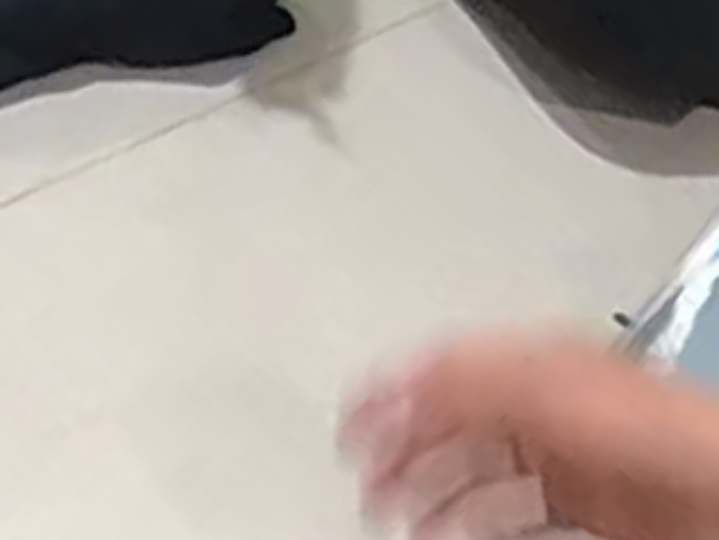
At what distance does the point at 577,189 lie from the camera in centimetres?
85.5

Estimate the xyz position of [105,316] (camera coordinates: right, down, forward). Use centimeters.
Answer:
(-13.5, 2.5, 77.6)

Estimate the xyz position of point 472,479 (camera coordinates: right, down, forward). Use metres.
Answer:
(0.041, 0.077, 0.555)

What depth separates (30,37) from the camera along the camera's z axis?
84.9cm

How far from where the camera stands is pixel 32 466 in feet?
2.332

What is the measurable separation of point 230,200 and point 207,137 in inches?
1.59

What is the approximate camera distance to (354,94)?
0.871 m

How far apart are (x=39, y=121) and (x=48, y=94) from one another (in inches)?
0.75

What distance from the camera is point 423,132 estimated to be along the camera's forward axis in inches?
34.18

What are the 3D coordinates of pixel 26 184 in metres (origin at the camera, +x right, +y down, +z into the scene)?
(-0.189, -0.048, 0.817)

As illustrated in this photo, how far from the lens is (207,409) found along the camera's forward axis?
75.2cm

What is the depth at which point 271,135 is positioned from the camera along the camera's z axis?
0.863 meters

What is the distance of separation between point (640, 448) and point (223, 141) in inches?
17.24

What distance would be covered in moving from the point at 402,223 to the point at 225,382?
0.157 m

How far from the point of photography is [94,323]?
77.3 cm

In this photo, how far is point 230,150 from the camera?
85.7 cm

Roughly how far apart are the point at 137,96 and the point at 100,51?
3.6cm
